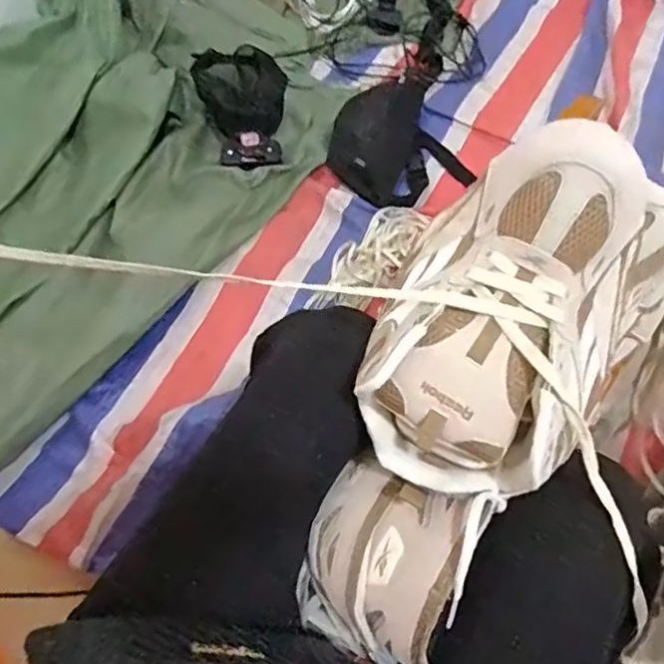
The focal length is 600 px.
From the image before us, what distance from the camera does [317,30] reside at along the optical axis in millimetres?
1266

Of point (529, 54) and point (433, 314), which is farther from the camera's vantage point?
point (529, 54)

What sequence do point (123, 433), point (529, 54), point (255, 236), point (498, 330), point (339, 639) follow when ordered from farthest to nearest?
point (529, 54)
point (255, 236)
point (123, 433)
point (339, 639)
point (498, 330)

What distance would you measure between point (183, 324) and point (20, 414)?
0.268m

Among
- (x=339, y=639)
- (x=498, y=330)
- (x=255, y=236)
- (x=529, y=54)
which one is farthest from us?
(x=529, y=54)

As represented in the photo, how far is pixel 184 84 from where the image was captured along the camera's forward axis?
113.9cm

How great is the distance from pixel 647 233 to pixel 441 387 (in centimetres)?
19.6

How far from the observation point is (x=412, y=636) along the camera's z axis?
1.203 ft

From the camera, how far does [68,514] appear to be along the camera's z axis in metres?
0.882

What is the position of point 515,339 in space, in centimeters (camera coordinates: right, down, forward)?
(10.6, 0.4, 33.5)

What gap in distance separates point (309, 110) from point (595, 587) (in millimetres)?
957

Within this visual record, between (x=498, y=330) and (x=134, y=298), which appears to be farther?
(x=134, y=298)

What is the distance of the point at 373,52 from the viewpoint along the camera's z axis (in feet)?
4.007

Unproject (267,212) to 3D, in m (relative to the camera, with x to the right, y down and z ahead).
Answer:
(-0.112, -0.213, 1.087)

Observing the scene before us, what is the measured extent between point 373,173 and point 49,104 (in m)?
0.651

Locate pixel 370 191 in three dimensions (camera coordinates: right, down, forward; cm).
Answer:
(7.9, -27.8, 119.0)

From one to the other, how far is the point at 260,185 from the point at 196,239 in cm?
14.9

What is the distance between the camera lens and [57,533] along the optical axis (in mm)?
874

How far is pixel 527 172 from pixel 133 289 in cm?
78.5

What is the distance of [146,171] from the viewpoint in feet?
3.647

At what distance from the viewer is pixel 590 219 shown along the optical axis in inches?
12.74

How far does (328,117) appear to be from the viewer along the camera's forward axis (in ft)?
3.746

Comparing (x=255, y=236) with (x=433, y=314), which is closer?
(x=433, y=314)
